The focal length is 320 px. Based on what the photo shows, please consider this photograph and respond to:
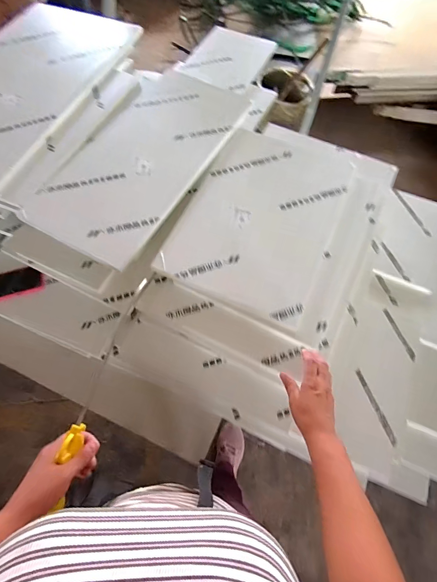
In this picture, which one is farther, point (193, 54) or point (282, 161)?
point (193, 54)

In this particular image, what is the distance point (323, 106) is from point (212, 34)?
102.3 cm

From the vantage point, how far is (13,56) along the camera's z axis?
3.208ft

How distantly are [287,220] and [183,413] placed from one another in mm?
602

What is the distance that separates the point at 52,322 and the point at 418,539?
146.1 cm

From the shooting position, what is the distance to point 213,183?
85.1 cm

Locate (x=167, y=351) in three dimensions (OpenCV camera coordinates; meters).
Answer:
(-0.144, 0.172, 0.918)

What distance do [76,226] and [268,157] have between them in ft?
1.747

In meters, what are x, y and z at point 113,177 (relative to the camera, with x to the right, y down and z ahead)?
(-0.270, -0.292, 0.830)

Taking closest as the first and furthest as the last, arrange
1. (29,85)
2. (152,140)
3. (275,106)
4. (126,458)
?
(152,140), (29,85), (126,458), (275,106)

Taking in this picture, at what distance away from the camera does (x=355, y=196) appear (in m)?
0.840

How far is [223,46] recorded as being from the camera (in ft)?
3.779

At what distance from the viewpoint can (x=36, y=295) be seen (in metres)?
0.854

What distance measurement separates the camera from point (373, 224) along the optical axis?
834 mm

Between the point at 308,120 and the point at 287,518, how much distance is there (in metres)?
1.530

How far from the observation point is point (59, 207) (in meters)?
0.784

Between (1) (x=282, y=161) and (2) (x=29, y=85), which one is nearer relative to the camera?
(1) (x=282, y=161)

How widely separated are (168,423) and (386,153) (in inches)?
79.28

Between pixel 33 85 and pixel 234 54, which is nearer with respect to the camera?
pixel 33 85

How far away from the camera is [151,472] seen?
123.3cm

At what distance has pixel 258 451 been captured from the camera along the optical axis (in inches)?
50.53

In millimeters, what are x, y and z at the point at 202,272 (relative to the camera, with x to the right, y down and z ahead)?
(-37, -43, 735)

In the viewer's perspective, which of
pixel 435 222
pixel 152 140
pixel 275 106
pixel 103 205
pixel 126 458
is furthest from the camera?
pixel 275 106
